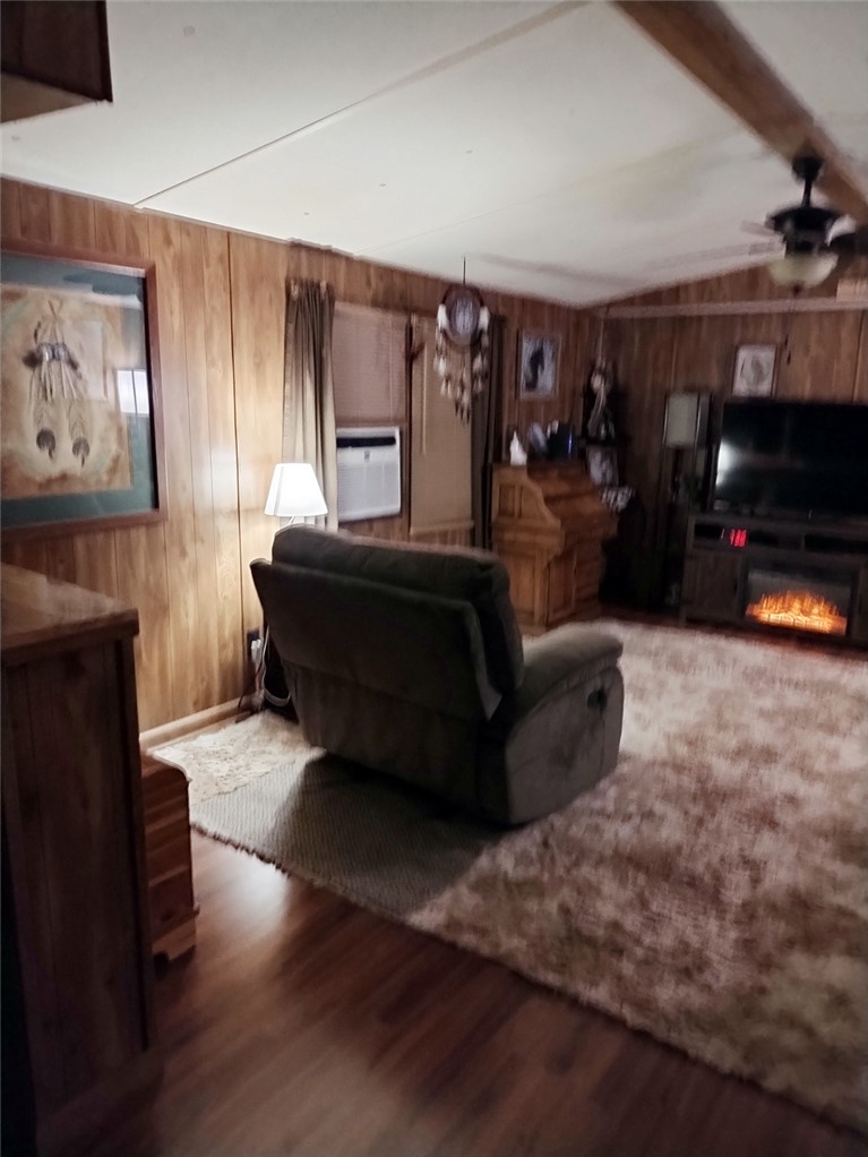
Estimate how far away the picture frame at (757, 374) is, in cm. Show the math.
Opposite edges: (754, 344), (754, 397)
True span: about 36.3 cm
Span in the image = 397 - 344 = 53 px
Focal length: about 830 px
Depth = focal length * true span / span in the image = 830 * 36.3 / 53 = 568.5 cm
